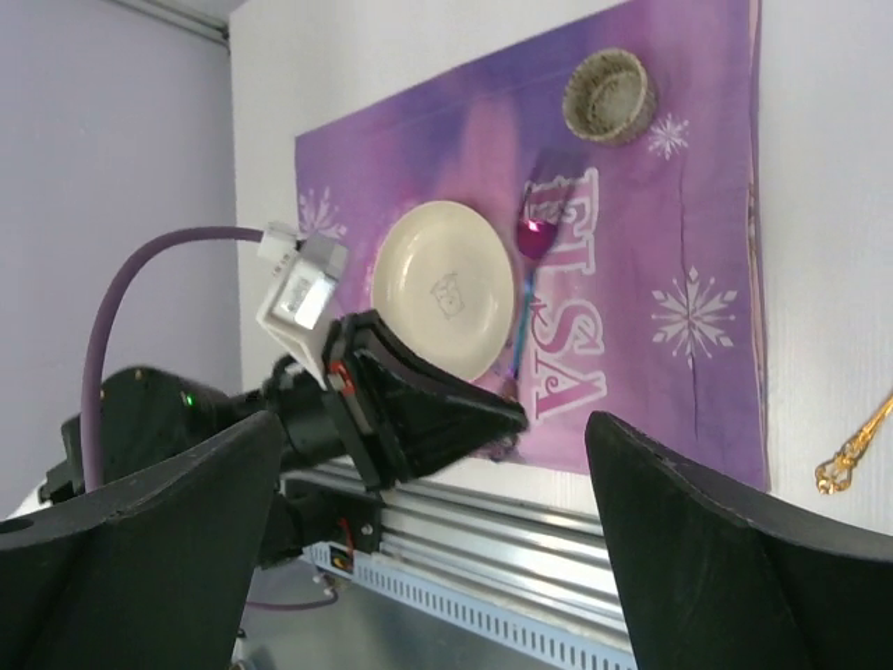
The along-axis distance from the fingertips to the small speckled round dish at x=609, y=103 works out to 379 millimeters.
